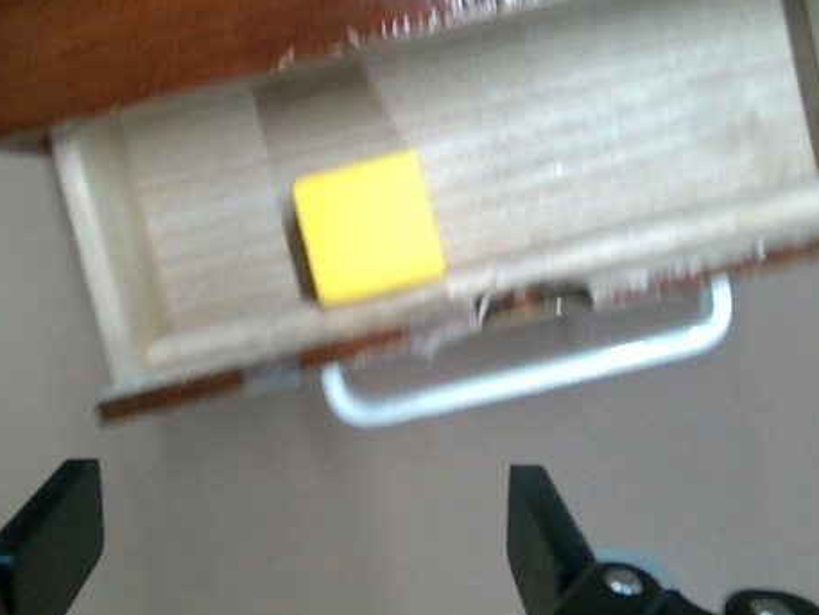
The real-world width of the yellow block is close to 2.0 in.
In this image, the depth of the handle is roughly 10.7 in.
